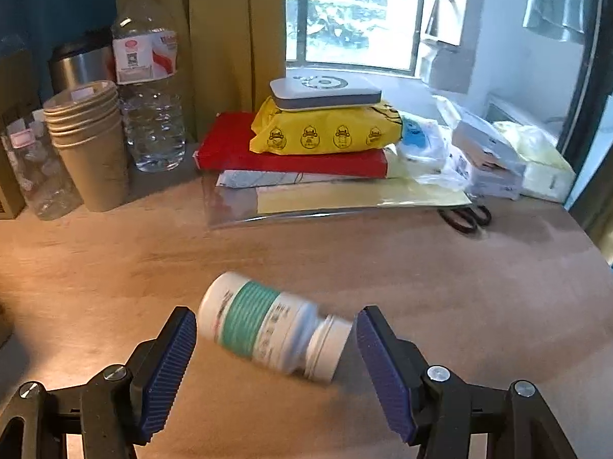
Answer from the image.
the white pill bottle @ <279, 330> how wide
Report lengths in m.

About 0.039 m, judging by the image.

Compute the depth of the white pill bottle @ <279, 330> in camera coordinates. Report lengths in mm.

The camera is 145 mm from the white pill bottle @ <279, 330>.

